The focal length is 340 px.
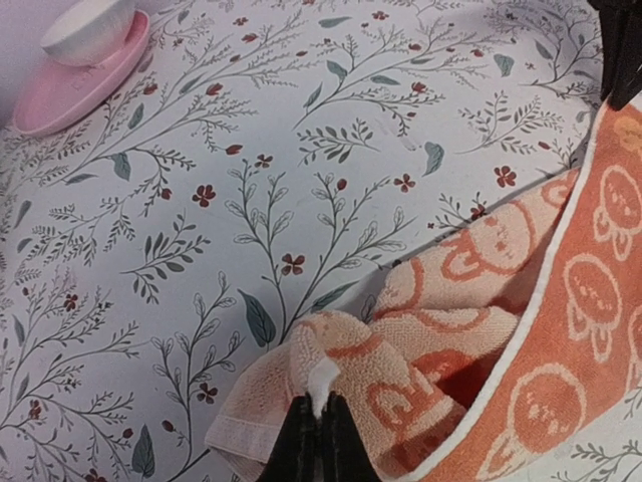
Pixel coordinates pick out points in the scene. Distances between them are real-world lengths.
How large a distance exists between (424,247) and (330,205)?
2.37 inches

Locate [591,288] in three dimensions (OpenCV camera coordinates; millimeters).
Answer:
(157, 30, 151)

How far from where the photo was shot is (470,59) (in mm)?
241

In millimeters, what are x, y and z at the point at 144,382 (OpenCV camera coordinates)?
(-102, 86, 172)

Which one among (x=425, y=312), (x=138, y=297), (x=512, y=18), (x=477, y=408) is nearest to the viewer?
(x=477, y=408)

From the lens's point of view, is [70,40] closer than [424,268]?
No

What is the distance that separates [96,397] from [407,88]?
0.304m

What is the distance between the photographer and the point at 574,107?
0.212 metres

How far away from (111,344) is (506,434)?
0.730ft

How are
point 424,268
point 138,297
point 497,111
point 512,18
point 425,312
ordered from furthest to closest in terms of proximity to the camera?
point 512,18 > point 497,111 > point 138,297 > point 424,268 > point 425,312

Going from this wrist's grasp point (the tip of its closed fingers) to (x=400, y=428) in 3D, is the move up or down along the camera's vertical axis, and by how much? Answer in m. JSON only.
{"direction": "down", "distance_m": 0.024}

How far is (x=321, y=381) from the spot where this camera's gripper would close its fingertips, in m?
0.013

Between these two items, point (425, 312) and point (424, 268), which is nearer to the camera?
point (425, 312)

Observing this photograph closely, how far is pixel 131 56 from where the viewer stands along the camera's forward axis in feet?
0.869

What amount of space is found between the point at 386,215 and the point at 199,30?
28.9 centimetres

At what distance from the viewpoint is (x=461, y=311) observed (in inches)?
5.56

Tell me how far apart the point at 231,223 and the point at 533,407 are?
0.192 metres

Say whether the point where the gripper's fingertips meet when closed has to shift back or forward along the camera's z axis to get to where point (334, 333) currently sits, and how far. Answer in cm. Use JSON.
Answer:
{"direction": "forward", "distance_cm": 3.3}

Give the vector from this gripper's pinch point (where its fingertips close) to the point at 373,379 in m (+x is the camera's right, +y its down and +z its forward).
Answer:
(0.021, 0.003, 0.030)

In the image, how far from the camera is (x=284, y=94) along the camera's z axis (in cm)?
24.5

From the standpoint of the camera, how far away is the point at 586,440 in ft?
0.413

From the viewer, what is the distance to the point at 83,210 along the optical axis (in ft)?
0.754

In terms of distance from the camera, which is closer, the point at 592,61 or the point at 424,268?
the point at 424,268

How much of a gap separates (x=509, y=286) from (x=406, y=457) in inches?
4.18

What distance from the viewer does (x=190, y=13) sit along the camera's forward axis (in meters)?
0.329

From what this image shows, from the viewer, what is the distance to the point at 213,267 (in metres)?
0.196

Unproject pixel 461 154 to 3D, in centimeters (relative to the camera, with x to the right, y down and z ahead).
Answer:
(9.4, -5.3, 20.5)
